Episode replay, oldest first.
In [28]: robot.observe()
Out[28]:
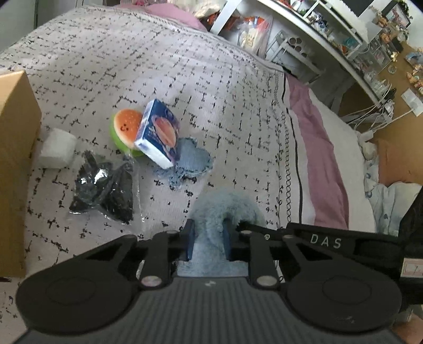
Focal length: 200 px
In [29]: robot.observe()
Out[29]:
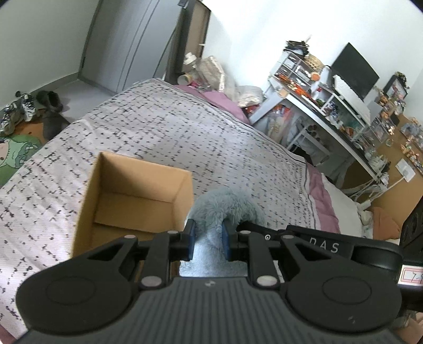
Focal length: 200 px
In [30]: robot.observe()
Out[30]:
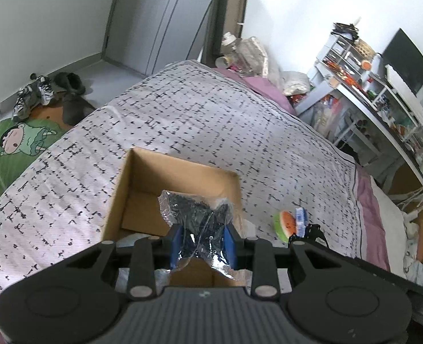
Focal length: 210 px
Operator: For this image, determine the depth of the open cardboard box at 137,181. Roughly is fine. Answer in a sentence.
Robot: The open cardboard box at 137,181 is at a depth of 0.30 metres.
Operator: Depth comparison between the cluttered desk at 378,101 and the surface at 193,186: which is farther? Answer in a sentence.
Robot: Of the cluttered desk at 378,101 and the surface at 193,186, the one farther from the camera is the cluttered desk at 378,101.
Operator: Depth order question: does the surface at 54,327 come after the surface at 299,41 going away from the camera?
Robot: No
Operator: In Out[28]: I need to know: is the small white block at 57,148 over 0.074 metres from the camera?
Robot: Yes
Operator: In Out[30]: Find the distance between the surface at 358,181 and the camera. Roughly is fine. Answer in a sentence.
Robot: Judging by eye, the surface at 358,181 is 0.67 metres from the camera.
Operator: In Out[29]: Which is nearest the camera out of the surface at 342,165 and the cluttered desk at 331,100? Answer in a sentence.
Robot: Comparing the surface at 342,165 and the cluttered desk at 331,100, the smaller distance from the camera belongs to the cluttered desk at 331,100.
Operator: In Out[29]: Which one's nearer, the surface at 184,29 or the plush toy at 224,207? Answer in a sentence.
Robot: Of the surface at 184,29 and the plush toy at 224,207, the one in front from the camera's view is the plush toy at 224,207.
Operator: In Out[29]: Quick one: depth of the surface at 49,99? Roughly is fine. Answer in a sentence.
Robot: Looking through the camera, the surface at 49,99 is about 0.89 metres away.
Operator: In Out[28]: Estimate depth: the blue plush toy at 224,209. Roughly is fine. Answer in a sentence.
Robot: The image puts the blue plush toy at 224,209 at a depth of 0.15 metres.
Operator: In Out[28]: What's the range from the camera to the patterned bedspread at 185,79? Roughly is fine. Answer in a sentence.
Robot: Seen from the camera, the patterned bedspread at 185,79 lies at a depth of 0.33 metres.
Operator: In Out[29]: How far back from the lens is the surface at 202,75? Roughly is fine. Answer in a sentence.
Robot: The image puts the surface at 202,75 at a depth of 0.92 metres.
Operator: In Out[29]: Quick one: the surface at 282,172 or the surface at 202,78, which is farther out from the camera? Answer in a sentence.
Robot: Looking at the surface at 202,78 and the surface at 282,172, the one further back is the surface at 202,78.
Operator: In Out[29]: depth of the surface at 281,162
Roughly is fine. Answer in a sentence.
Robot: The camera is separated from the surface at 281,162 by 0.71 metres.
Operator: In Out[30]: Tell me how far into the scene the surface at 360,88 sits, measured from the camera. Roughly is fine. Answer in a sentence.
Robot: Along the camera's viewing axis, the surface at 360,88 is 0.83 metres out.
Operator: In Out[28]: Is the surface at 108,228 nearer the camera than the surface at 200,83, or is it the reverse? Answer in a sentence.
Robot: In the comparison between the surface at 108,228 and the surface at 200,83, the closer to the camera is the surface at 108,228.
